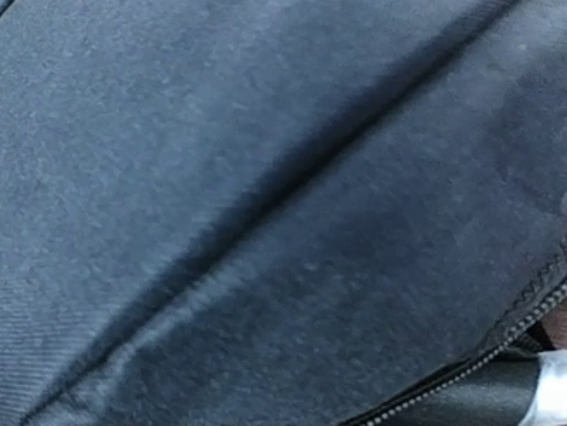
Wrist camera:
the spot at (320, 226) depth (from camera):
8 cm.
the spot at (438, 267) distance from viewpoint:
7 cm.
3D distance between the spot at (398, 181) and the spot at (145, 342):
5 cm.
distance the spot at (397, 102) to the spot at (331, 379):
5 cm.
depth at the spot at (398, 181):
8 cm.
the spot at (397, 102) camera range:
8 cm.
